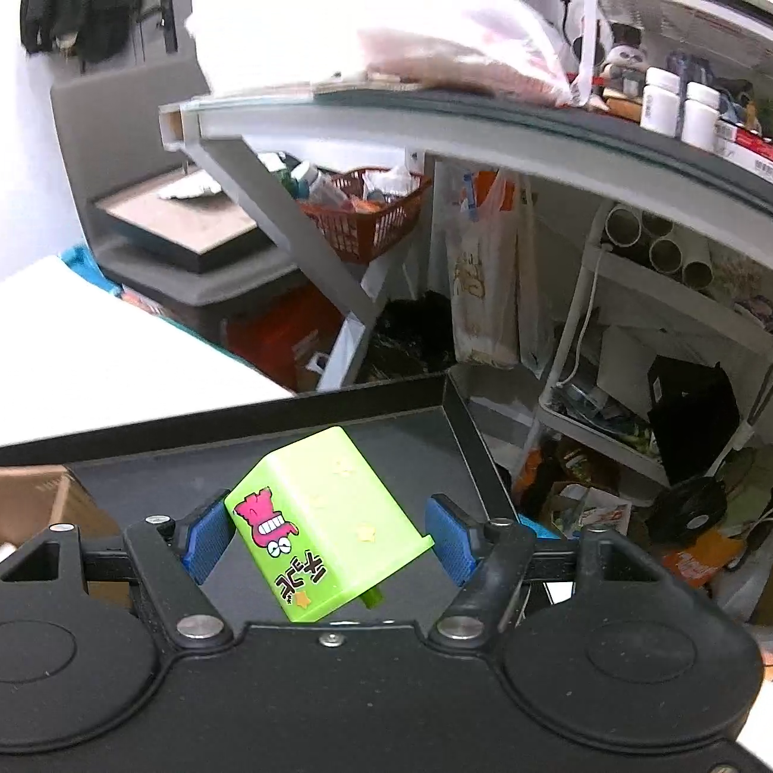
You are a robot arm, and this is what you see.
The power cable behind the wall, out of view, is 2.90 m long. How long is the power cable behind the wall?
2.90 m

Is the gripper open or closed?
The gripper is open, with its two blue-padded fingers apart.

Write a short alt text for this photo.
Robot gripper around a lime-green cartoon box

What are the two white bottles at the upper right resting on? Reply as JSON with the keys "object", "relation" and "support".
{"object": "two white bottles", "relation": "on", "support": "desk"}

From this photo, how wide is the lime-green toy block at (324, 527)? Report lengths in metres. Use a full sentence.
Edge to edge, the lime-green toy block at (324, 527) spans 0.039 m.

